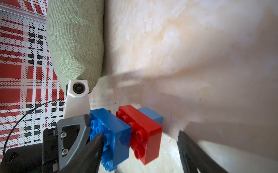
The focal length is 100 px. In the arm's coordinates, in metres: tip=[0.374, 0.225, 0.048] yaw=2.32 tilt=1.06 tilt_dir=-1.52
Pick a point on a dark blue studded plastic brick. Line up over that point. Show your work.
Dark blue studded plastic brick: pixel (110, 132)
Where the gripper would land: (140, 140)
Error right in the picture ~ -0.003 m
Error up in the picture ~ 0.012 m
Picture right, in the arm's axes = (cos(yaw), sin(yaw)) = (cos(2.32), sin(2.32)) = (-0.681, 0.732)
Picture up, in the arm's axes = (-sin(yaw), cos(yaw)) = (-0.732, -0.681)
Move = error right * picture right + error up * picture up = -0.003 * (-0.681, 0.732) + 0.012 * (-0.732, -0.681) = (-0.007, -0.010) m
Goal = tip + move = (0.374, 0.225) + (-0.007, -0.010) = (0.367, 0.215) m
Distance to move = sqrt((-0.007)**2 + (-0.010)**2) = 0.012 m
Lined up to begin with (within 0.02 m)? 0.012 < 0.02, so yes
